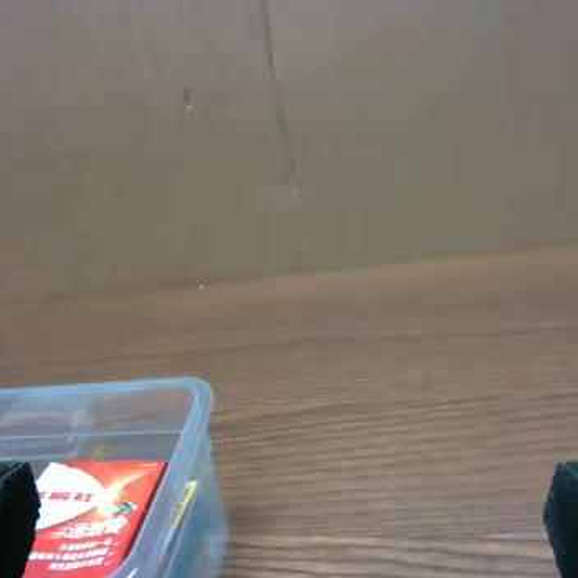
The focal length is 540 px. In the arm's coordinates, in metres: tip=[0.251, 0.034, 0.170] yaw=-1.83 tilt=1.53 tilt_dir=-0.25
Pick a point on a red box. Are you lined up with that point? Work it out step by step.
Red box: pixel (88, 501)
Where the gripper would land if lowered straight down: below the image
Error right in the image ≈ -0.122 m
Error up in the image ≈ 0.123 m
Image right, in the arm's axes = (cos(yaw), sin(yaw)) = (cos(-1.83), sin(-1.83)) = (-0.256, -0.967)
Image up, in the arm's axes = (-sin(yaw), cos(yaw)) = (0.967, -0.256)
Move = error right × image right + error up × image up = -0.122 × (-0.256, -0.967) + 0.123 × (0.967, -0.256) = (0.150, 0.086) m
New position = tip + move = (0.251, 0.034) + (0.150, 0.086) = (0.401, 0.120) m
Length of the move = √(0.150² + 0.086²) = 0.173 m
Lined up (within 0.02 m)? 0.173 ≥ 0.02, so no
